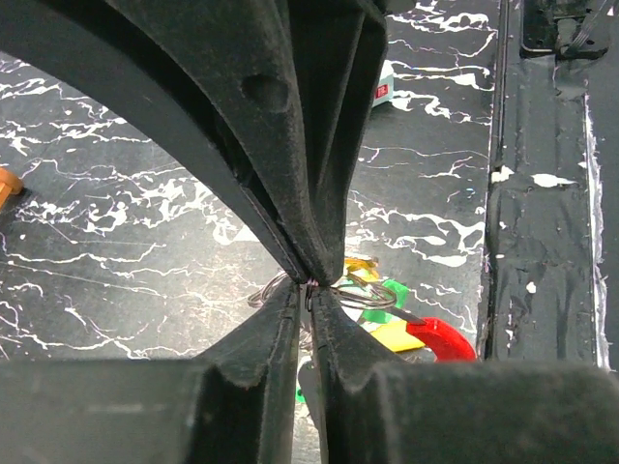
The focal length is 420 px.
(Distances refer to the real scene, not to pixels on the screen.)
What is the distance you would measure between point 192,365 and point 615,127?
398 mm

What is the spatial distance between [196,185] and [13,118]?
0.276 m

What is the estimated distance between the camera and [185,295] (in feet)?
1.102

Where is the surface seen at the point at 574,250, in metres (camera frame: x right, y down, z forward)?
(0.187, 0.013, 0.293)

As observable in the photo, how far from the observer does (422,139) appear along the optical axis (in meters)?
0.358

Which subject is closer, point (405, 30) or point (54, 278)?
point (54, 278)

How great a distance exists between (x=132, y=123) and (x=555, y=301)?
11.47 inches

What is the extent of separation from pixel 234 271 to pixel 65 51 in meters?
0.279

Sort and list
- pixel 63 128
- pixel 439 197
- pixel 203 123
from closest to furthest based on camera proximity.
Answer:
1. pixel 203 123
2. pixel 439 197
3. pixel 63 128

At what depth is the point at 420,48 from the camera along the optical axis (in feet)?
1.329

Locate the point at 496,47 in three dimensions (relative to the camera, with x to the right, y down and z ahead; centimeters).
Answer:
(17.4, -17.1, 38.7)

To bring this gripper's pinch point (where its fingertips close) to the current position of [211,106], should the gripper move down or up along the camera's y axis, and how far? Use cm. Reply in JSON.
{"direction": "up", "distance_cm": 4.4}

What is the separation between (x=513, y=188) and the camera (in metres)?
0.325

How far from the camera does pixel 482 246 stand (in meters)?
0.307

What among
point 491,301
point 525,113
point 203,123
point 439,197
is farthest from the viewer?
point 525,113

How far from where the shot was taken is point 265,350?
0.082m

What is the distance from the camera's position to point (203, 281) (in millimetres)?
338

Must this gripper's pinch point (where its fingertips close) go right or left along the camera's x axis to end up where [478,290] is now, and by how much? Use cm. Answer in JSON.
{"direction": "right", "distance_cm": 12.1}

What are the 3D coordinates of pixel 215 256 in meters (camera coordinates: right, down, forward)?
(-0.078, 0.020, 0.346)

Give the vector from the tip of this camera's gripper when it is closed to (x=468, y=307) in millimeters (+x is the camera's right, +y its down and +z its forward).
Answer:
(113, 34, 140)

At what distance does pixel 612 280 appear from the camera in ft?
0.908

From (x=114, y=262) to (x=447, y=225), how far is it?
281 millimetres

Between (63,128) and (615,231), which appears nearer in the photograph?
(615,231)

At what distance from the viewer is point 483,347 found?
0.914 feet

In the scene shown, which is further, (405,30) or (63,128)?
(63,128)

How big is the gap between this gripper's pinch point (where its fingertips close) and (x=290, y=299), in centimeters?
3.2

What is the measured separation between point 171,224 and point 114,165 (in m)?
0.104
